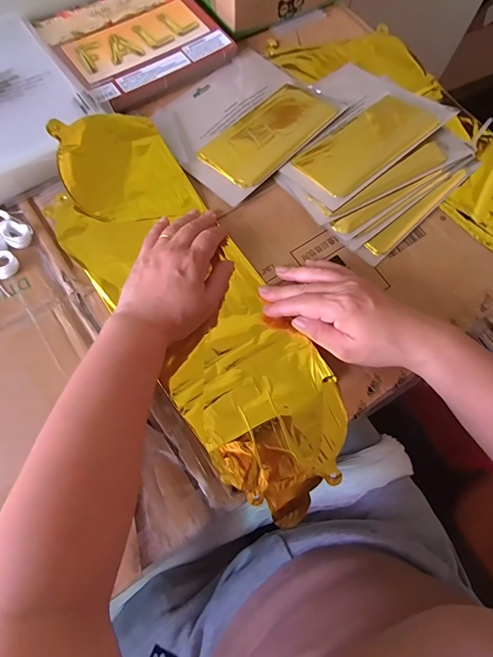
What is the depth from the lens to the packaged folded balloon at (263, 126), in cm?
43.7
